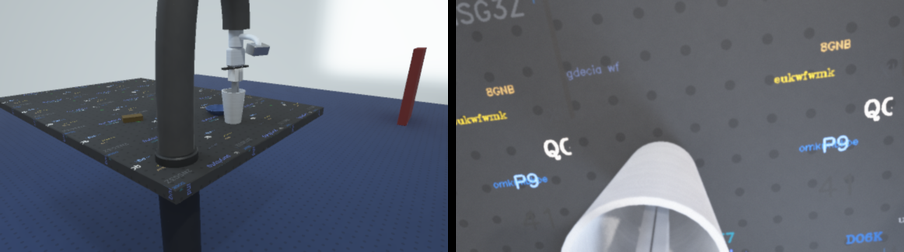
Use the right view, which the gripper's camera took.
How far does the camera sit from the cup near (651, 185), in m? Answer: Depth: 0.130 metres.
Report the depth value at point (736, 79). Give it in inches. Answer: Looks like 7.8 inches.
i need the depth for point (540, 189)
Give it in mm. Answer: It's 222 millimetres away.
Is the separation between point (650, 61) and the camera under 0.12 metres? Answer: no
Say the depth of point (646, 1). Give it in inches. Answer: Somewhere near 7.4 inches.
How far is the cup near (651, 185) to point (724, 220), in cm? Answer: About 11.5 centimetres apart.
